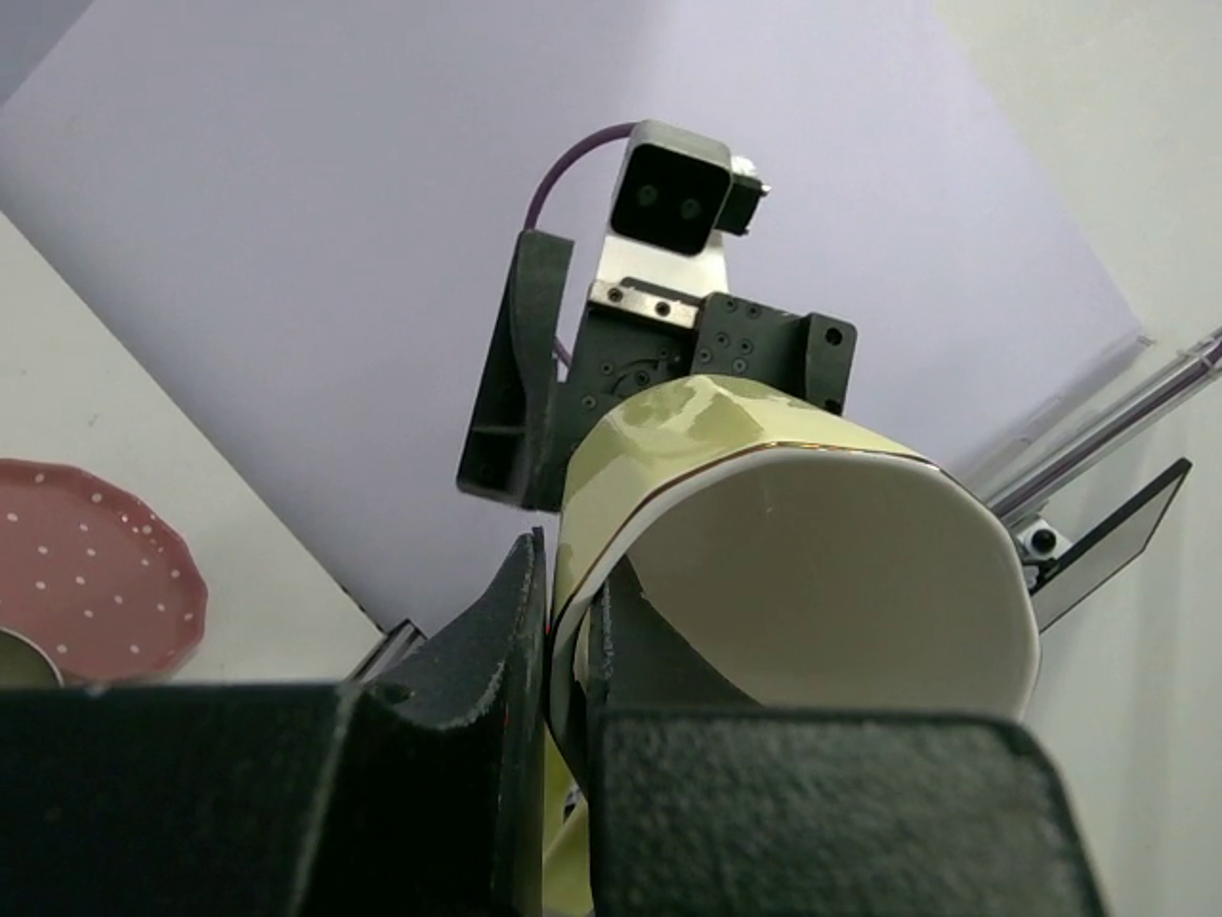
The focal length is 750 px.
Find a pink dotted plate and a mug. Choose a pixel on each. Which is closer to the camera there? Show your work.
Pink dotted plate: at (104, 587), depth ≈ 55.7 cm
Mug: at (816, 558), depth ≈ 16.6 cm
Comparison: 16.6 < 55.7
Closer: mug
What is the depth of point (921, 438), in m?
0.844
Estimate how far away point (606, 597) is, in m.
0.107
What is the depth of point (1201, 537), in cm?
90.9
